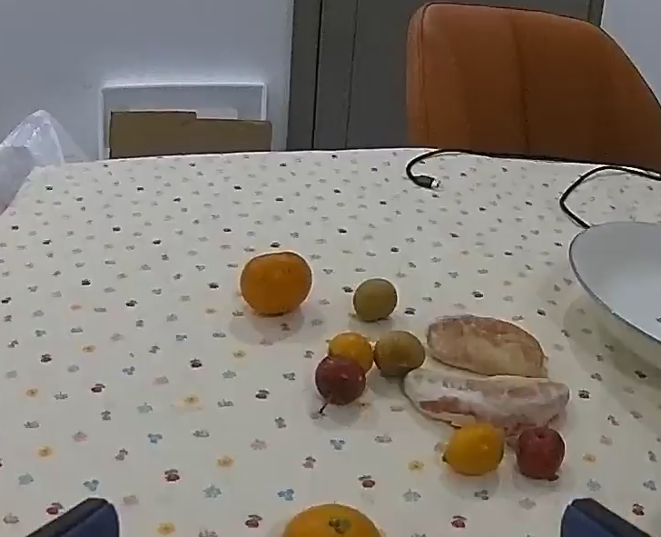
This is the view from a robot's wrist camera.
[INFO] the orange chair at [533, 97] z-depth: 90.6 cm.
[INFO] deeper object, the spot at [427, 134] vs the spot at [595, 31]: The spot at [595, 31].
[INFO] distance camera to the spot at [167, 402]: 34.0 cm.
[INFO] the spot at [539, 256] z distance from camera: 51.6 cm.
